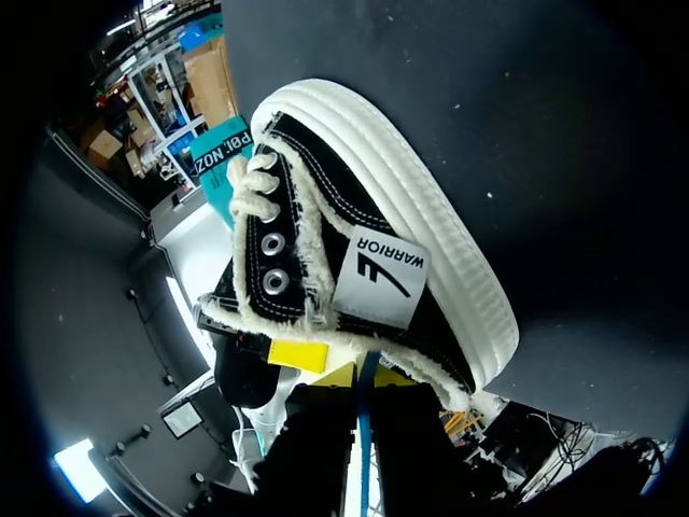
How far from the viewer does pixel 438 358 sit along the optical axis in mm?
94

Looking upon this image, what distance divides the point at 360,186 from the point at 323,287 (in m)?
0.047

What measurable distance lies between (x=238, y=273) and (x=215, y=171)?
0.410 meters

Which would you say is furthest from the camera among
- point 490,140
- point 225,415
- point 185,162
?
point 225,415

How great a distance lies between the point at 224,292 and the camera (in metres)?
0.103

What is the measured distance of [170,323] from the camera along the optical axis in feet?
7.985

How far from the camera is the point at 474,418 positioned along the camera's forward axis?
2.155 m

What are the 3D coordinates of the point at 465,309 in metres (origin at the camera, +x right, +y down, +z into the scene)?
(0.048, 0.016, 0.094)

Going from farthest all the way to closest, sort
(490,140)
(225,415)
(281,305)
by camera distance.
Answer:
(225,415) > (281,305) > (490,140)

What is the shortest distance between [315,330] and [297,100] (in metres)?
0.125

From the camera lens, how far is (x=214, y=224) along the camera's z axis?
3029 millimetres

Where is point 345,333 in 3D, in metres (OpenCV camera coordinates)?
(-0.006, 0.024, 0.090)

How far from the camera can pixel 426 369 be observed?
9.3 centimetres

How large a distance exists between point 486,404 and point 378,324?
269.4 centimetres

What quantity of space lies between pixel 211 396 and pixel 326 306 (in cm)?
353.7

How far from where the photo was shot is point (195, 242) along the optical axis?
2.915 meters

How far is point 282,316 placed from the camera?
0.088m

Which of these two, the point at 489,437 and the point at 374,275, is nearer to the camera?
the point at 374,275

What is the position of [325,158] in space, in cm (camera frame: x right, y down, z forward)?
(-1.6, -5.6, 9.9)

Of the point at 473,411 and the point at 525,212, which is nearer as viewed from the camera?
the point at 525,212

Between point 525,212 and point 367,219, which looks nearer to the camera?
point 525,212

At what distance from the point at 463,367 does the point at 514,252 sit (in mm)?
59

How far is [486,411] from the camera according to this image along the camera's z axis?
1986 mm
